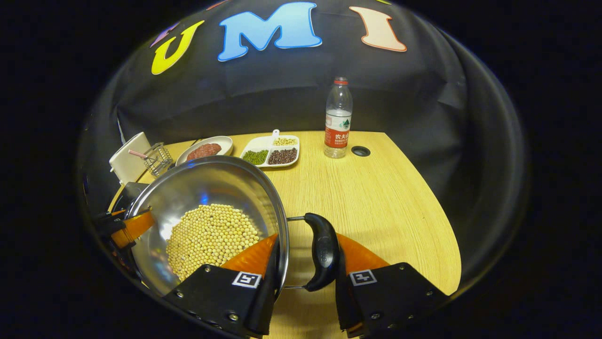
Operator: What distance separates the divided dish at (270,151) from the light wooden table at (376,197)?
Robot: 0.290 m
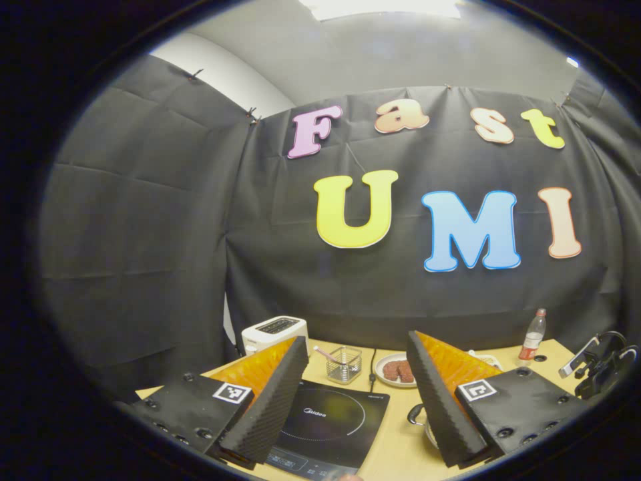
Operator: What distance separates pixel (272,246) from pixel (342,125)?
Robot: 0.801 m
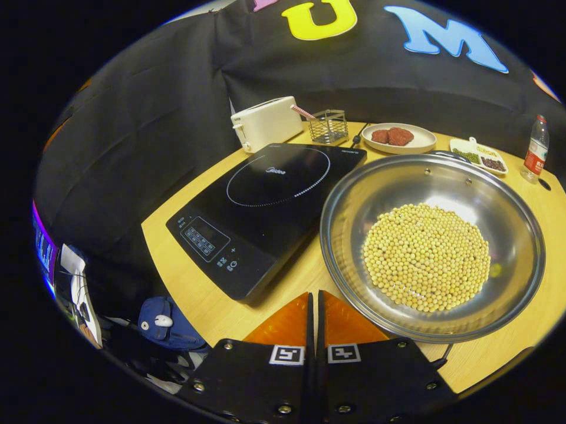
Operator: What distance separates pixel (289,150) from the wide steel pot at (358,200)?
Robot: 0.242 m
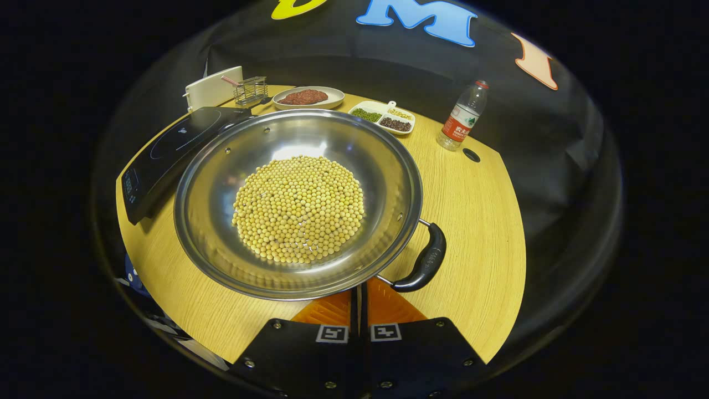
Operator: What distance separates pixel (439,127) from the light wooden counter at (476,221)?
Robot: 0.349 m
